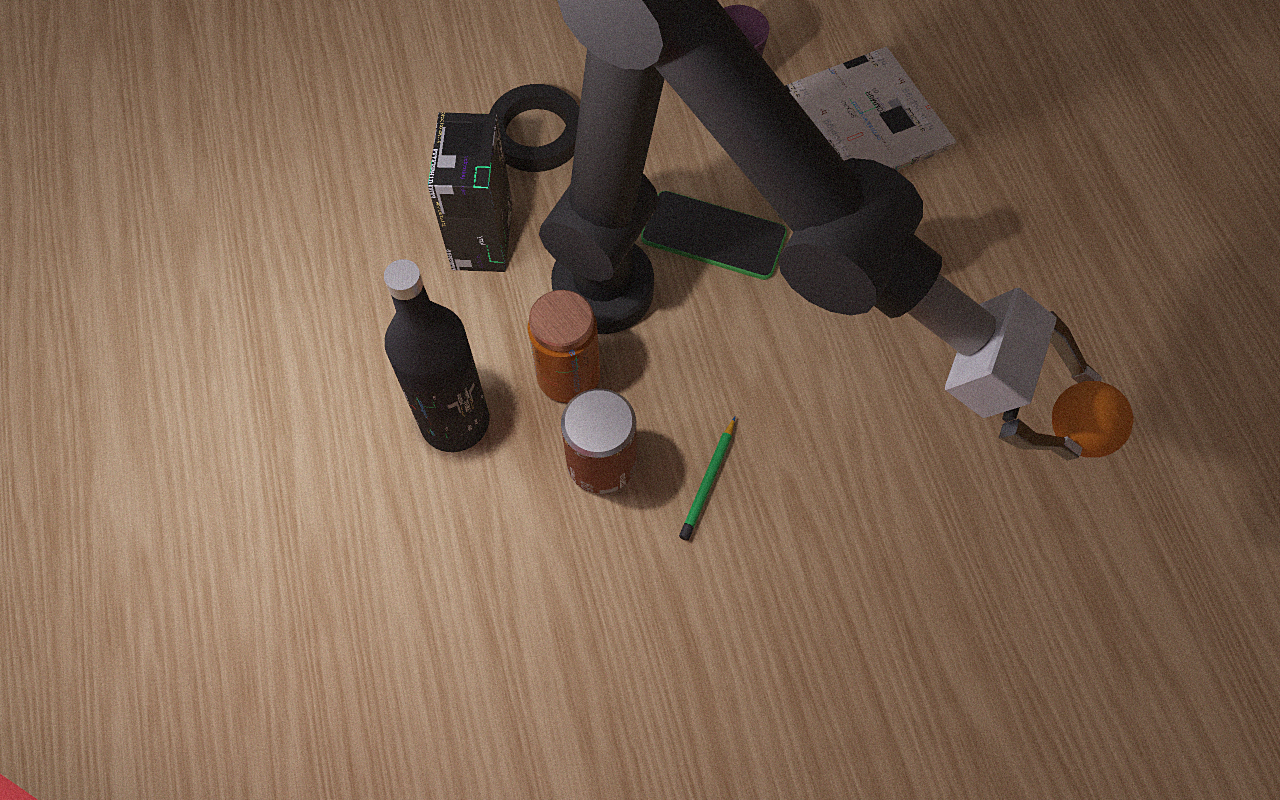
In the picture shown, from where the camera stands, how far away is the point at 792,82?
1.42 metres

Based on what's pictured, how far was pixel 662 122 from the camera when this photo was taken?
4.563 ft

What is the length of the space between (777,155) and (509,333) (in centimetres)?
48.6

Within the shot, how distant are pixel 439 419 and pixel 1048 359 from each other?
0.67 meters

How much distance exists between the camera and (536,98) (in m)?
1.38

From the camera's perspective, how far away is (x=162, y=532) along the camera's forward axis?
3.827 ft

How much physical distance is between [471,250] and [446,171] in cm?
12.2

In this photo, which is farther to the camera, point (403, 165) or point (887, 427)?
point (403, 165)

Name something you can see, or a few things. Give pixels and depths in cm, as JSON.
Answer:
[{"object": "marker", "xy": [707, 482], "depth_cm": 117.9}]

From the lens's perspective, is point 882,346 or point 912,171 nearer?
point 882,346

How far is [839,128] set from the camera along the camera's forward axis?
1.37 meters

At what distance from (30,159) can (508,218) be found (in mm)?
595

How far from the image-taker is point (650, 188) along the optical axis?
1.14 meters

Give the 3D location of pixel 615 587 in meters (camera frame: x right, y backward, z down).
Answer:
(-0.025, -1.143, 0.190)

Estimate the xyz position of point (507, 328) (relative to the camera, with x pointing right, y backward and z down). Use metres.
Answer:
(-0.149, -1.268, -0.080)

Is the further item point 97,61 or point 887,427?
point 97,61

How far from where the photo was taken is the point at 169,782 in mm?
1062

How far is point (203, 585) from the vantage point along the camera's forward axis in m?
1.14
